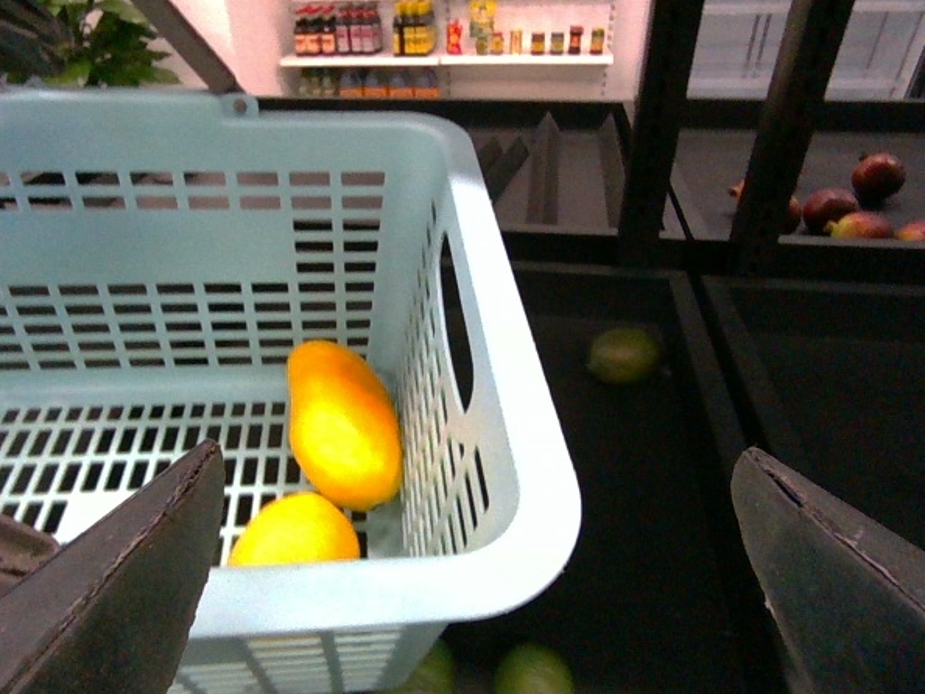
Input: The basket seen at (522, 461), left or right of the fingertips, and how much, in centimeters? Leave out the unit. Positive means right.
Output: 1.9
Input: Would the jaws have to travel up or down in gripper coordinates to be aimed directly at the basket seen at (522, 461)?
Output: down
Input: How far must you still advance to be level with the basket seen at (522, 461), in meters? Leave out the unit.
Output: 0.060
